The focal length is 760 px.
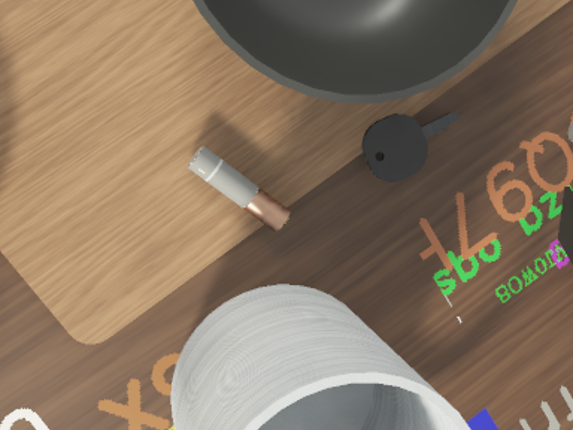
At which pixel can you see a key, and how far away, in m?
(400, 145), 0.317 m

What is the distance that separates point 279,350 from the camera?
0.249 m

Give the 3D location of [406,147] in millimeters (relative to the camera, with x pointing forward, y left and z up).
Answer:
(318, -51, 29)

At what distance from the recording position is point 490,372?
1.146 feet

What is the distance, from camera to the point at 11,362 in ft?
0.993

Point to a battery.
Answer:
(239, 188)

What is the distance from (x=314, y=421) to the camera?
12.97 inches

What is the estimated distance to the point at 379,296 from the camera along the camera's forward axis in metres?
0.331

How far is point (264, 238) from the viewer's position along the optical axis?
316 millimetres

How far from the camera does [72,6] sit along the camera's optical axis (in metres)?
0.284

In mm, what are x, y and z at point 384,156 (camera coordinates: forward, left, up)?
(316, -41, 25)

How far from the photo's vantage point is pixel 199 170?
29.5 centimetres
